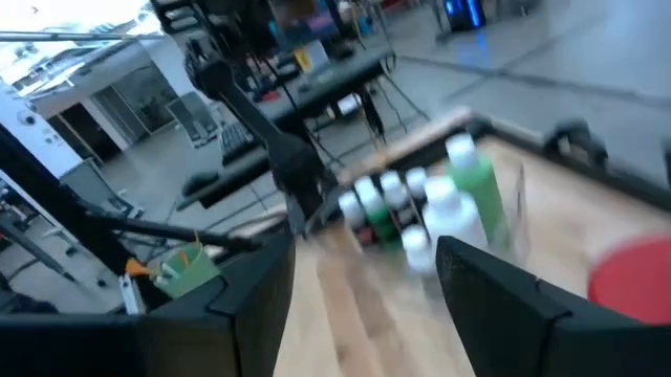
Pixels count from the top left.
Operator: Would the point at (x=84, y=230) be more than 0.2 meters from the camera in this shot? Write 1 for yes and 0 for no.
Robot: 1
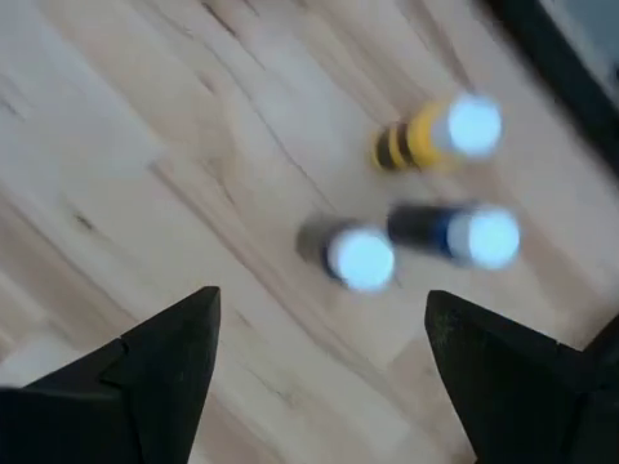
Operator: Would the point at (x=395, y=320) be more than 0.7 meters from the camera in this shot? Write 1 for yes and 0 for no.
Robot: 0
